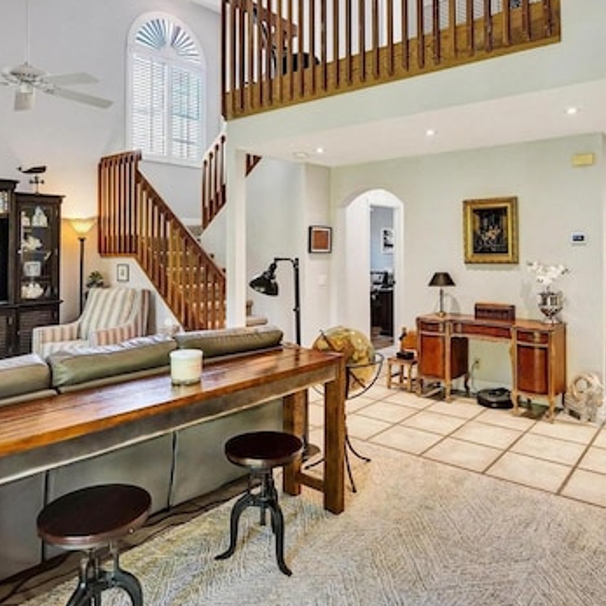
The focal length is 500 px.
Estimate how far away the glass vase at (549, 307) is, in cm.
452.0
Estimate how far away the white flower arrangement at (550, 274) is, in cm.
458.2
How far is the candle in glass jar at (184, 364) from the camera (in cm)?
214.5
